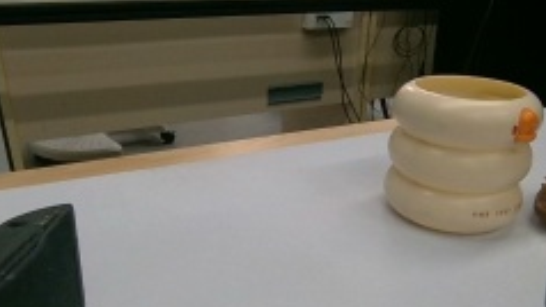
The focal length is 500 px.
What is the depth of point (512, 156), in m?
0.339
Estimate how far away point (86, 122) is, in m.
1.471
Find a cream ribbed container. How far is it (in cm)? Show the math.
Location: (471, 117)
Edge pixels: (388, 145), (531, 162)
Size in pixels = √((531 − 388)² + (162 − 145)²) = 144 px
Real size ≈ 10.0 cm
Distance = focal length × real size ÷ size in pixels = 500 × 10.0 ÷ 144 = 34.7 cm
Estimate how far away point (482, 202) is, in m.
0.349
